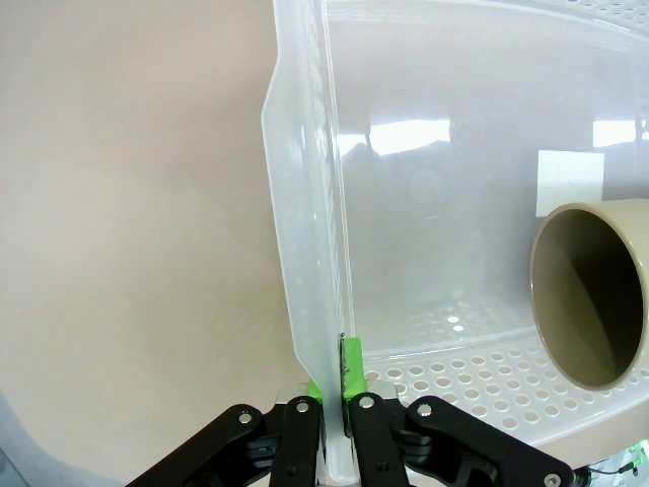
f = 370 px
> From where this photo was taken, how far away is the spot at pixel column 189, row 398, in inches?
around 10.1 in
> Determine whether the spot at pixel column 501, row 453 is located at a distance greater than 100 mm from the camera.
nope
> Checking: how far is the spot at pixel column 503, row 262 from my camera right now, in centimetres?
around 19.0 cm
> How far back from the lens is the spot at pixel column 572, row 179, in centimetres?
around 17.4 cm
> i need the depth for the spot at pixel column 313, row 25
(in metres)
around 0.155 m
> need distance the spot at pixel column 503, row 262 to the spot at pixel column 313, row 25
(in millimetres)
around 160 mm
